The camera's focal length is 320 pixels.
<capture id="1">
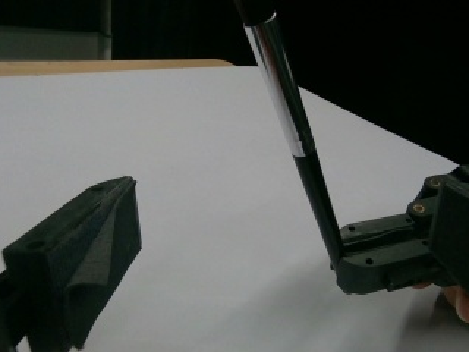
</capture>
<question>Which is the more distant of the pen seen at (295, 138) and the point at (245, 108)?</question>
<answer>point at (245, 108)</answer>
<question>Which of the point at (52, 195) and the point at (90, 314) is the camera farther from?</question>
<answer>point at (52, 195)</answer>
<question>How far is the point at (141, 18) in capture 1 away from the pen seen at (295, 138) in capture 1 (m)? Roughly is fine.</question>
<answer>1.82</answer>
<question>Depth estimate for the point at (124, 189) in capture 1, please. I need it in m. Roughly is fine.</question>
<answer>0.09</answer>
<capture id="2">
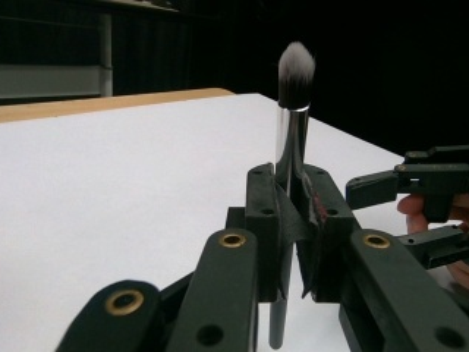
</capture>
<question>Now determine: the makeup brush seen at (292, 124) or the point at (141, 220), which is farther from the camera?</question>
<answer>point at (141, 220)</answer>
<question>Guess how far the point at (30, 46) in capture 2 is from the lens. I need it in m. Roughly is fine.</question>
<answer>1.47</answer>
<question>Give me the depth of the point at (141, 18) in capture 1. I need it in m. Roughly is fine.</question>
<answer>1.65</answer>
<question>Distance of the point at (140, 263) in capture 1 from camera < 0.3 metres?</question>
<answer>Yes</answer>
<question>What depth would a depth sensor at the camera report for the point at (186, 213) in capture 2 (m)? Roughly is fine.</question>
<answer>0.28</answer>
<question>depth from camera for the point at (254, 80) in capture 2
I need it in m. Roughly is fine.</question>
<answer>1.56</answer>
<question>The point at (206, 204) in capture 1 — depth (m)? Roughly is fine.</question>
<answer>0.25</answer>
